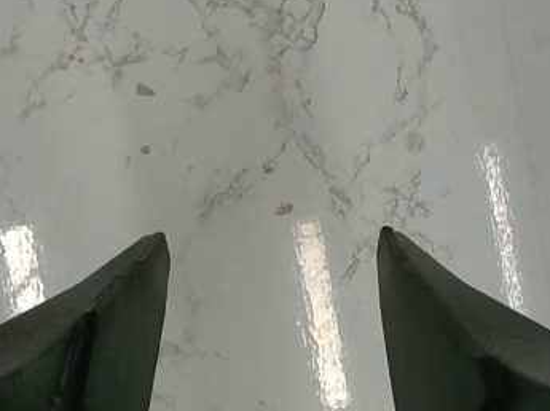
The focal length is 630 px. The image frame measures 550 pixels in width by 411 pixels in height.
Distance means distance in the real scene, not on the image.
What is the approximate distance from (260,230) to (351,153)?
0.237 feet

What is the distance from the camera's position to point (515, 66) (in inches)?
15.93

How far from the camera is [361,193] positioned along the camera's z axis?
37.6cm

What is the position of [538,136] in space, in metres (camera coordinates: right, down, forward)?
(0.173, -0.046, 0.407)

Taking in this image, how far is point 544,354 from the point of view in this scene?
80 millimetres

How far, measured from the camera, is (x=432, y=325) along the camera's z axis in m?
0.099

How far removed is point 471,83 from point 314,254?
15.0 centimetres

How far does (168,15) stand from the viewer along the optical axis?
35.2 cm

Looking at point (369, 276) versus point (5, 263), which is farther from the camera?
point (369, 276)

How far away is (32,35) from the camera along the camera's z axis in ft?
1.095

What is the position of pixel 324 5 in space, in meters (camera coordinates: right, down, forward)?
(0.030, -0.122, 0.374)

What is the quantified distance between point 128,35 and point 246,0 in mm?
72

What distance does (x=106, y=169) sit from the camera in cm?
34.1

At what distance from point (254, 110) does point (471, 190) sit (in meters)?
0.147

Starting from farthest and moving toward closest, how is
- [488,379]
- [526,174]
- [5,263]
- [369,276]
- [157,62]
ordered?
[526,174]
[369,276]
[157,62]
[5,263]
[488,379]

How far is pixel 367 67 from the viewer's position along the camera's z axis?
1.246 ft

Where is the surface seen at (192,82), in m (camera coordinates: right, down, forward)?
(-0.047, -0.071, 0.354)

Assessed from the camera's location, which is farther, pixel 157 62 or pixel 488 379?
pixel 157 62

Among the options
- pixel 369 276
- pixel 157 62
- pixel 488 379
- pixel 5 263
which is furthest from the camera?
pixel 369 276

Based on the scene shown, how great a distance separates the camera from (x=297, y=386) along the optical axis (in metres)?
0.363

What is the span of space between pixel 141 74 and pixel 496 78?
0.226 meters

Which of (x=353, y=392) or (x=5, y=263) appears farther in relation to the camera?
(x=353, y=392)
